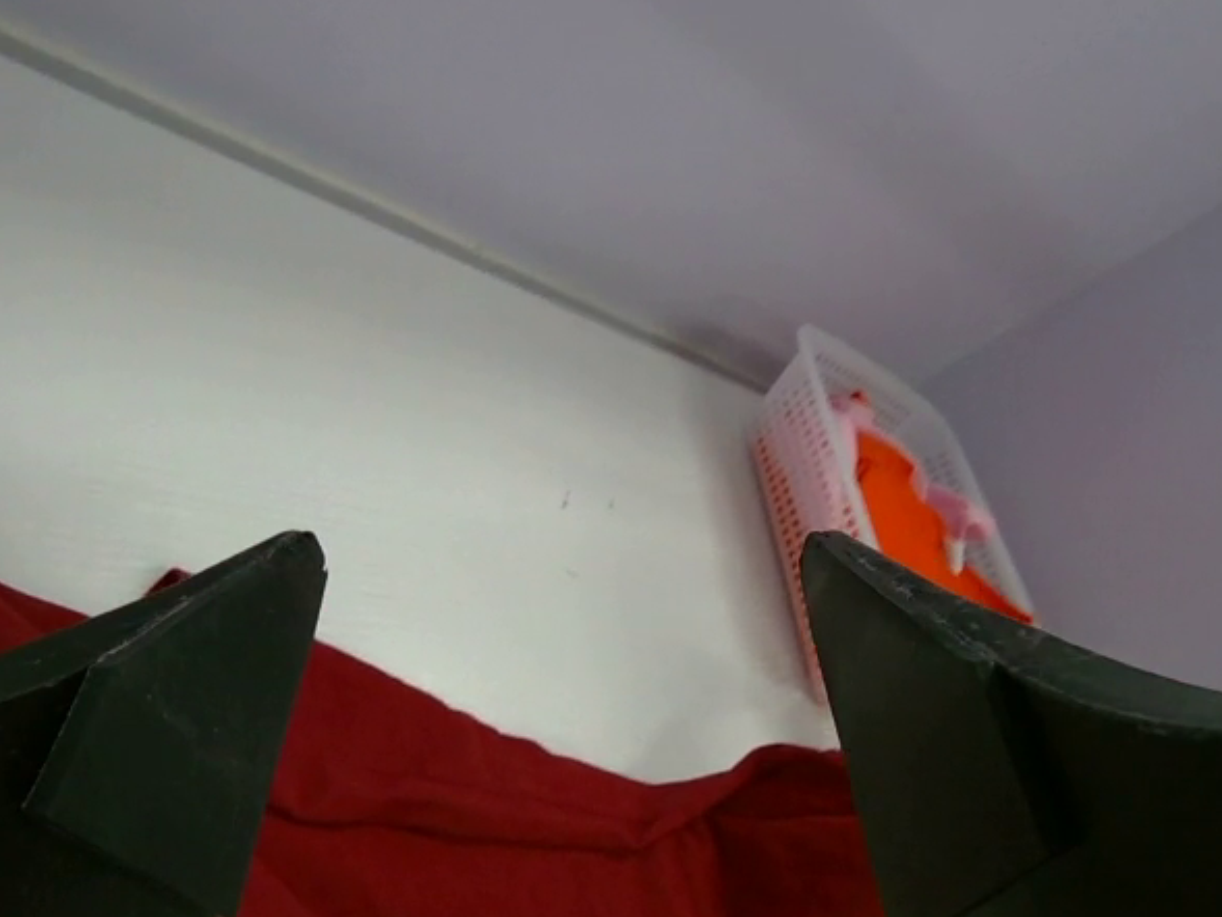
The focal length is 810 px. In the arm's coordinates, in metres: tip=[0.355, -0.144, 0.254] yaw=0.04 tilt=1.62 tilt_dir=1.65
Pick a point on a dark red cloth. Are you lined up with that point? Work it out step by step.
Dark red cloth: at (422, 824)
Spot straight below the gripper: (146, 854)
Offset right in the image: about 0.095 m
Offset up in the image: about 0.024 m
Image right, in the arm's axes = (cos(yaw), sin(yaw)) = (cos(0.04), sin(0.04)) = (0.999, 0.040)
Image up, in the arm's axes = (-sin(yaw), cos(yaw)) = (-0.040, 0.999)
Move = offset right * image right + offset up * image up = 0.095 * (0.999, 0.040) + 0.024 * (-0.040, 0.999) = (0.094, 0.028) m
Goal = tip + move = (0.355, -0.144) + (0.094, 0.028) = (0.449, -0.116) m
Distance to move = sqrt(0.094^2 + 0.028^2) = 0.098 m
Lined up (within 0.02 m)? 0.098 >= 0.02, so no
